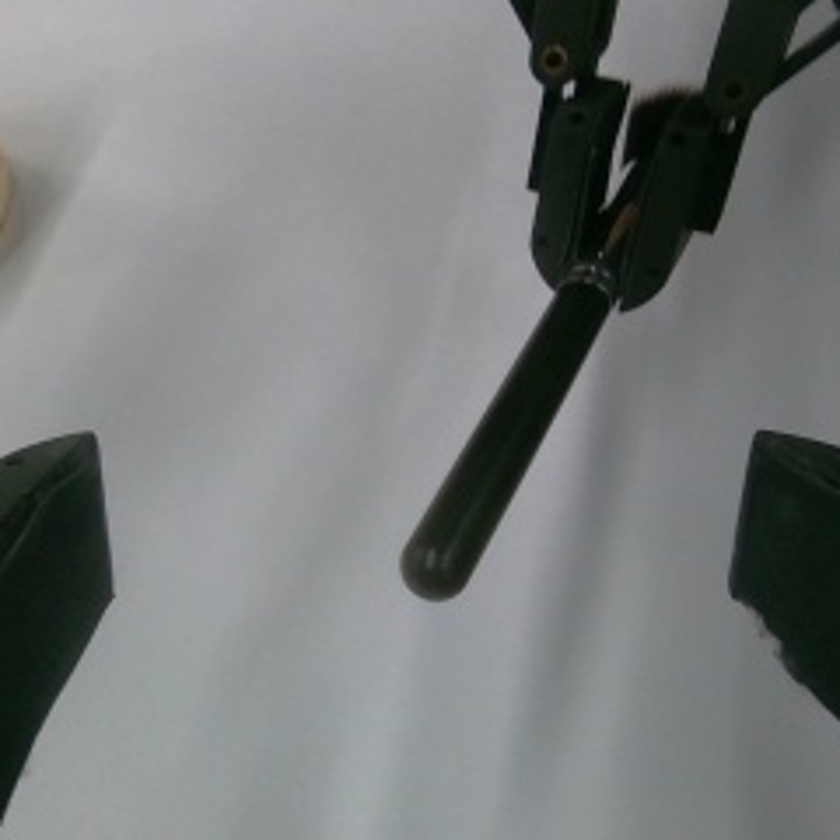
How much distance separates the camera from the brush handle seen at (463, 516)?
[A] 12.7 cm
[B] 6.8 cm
A
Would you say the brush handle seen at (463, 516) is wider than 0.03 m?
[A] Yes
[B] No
B
